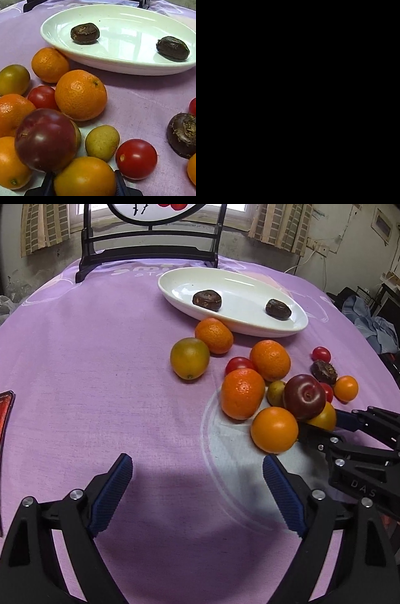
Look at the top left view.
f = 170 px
- How far back from the lens is the spot at pixel (70, 178)?
- About 90mm from the camera.
- depth from camera for the spot at pixel (145, 179)
- The spot at pixel (145, 179) sits about 118mm away.
- How far into the scene is the dark brown fruit at (188, 135), counting from the camera?
- I'd say 125mm.
- How far back from the lens is the small green fruit at (102, 142)?
- Maybe 120mm.
- Work out how far the yellow-orange fruit at (85, 185) is from the camera's viewpoint.
- 86mm from the camera.
- What's the z-distance of the dark red plum at (46, 144) from the camera?
- Looks like 85mm.
